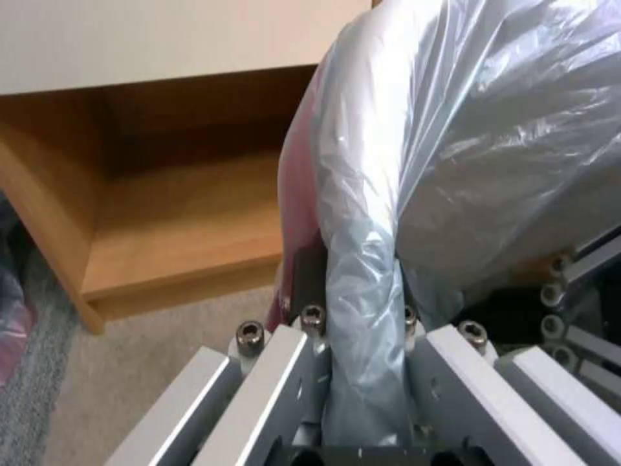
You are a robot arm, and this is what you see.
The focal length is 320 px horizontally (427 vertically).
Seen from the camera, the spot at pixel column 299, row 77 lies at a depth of six hundred forty-three millimetres.
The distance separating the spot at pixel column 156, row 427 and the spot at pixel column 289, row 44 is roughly two hundred ninety-three millimetres.
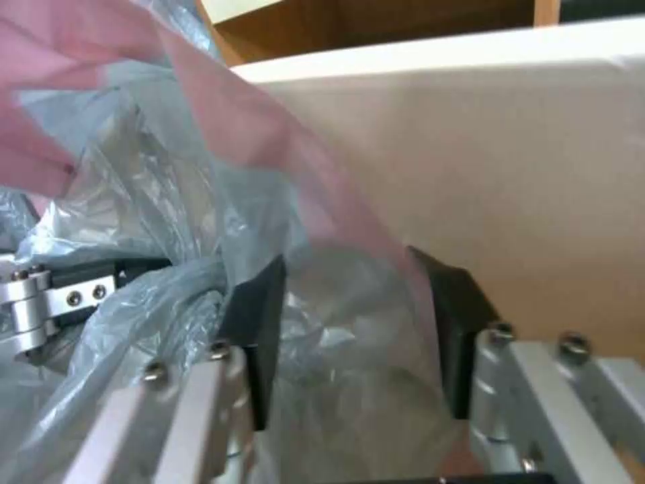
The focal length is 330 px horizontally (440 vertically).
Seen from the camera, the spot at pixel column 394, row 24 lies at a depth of six hundred seventy-five millimetres.
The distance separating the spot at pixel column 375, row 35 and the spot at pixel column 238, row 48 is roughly three hundred thirty-six millimetres.
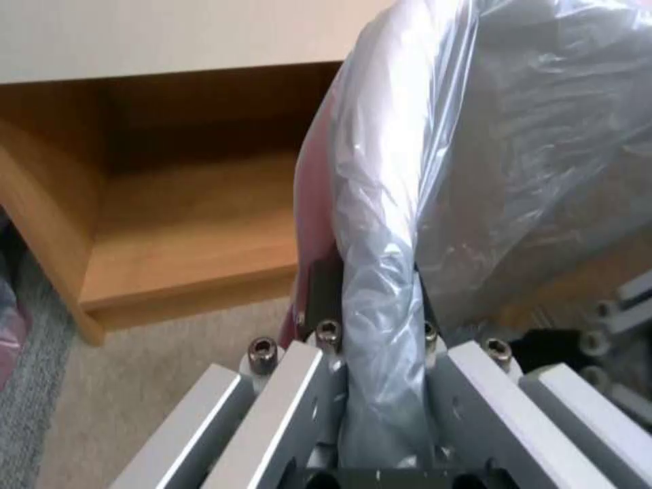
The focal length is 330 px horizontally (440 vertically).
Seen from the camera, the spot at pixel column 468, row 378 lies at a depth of eighty-one millimetres.
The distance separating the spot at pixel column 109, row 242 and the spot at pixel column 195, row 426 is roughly four hundred seventy-two millimetres.
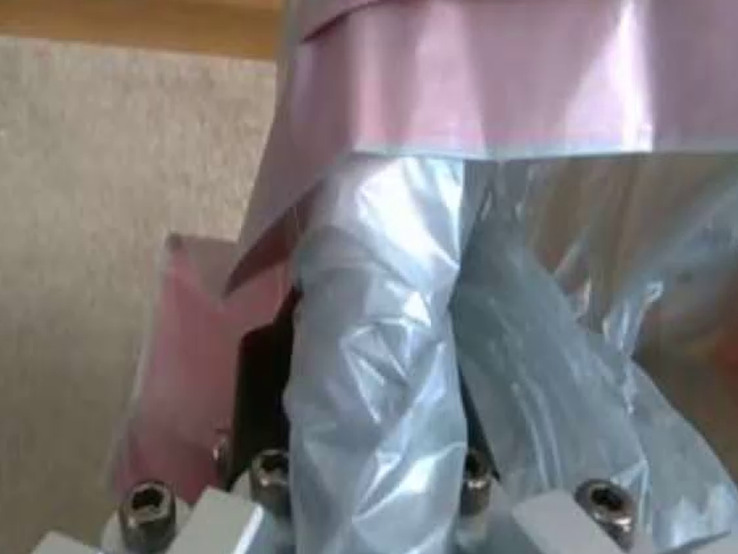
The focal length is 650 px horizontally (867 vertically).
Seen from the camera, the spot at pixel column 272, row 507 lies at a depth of one hundred two millimetres.
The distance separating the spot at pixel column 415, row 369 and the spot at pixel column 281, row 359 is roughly thirty-four millimetres.
